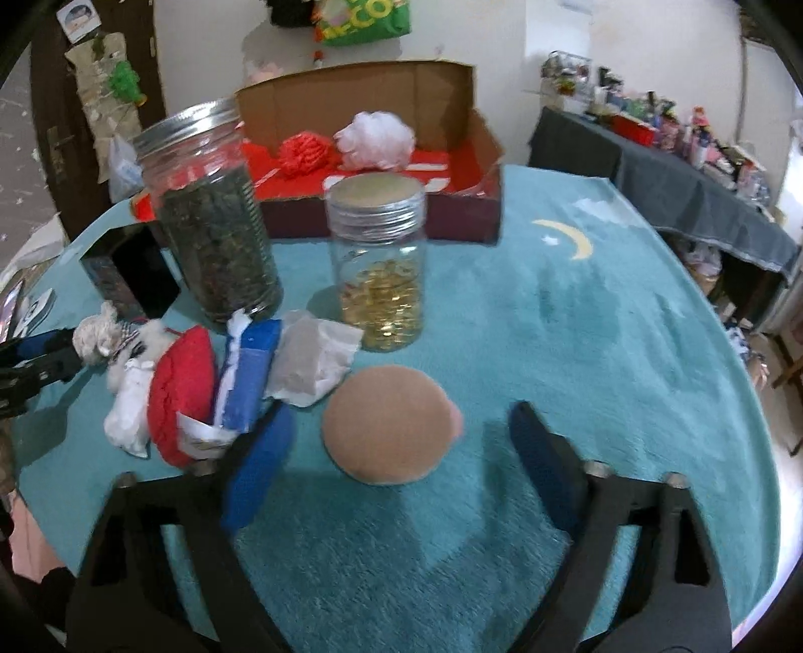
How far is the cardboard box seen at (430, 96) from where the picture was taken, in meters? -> Roughly 0.340 m from the viewpoint.
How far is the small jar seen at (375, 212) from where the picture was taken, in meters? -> Roughly 0.109 m from the viewpoint.
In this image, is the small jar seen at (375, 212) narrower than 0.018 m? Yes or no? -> no
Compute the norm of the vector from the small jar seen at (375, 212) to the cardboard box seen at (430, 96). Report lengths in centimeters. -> Roughly 35.5 cm.
